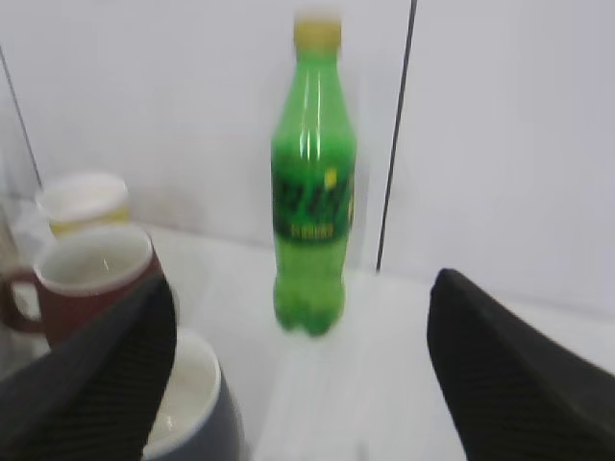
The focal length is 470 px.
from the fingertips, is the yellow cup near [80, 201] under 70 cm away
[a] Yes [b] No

a

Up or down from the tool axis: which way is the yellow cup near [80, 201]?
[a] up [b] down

b

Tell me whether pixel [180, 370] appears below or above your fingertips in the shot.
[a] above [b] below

b

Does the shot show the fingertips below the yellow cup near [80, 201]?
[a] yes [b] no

a

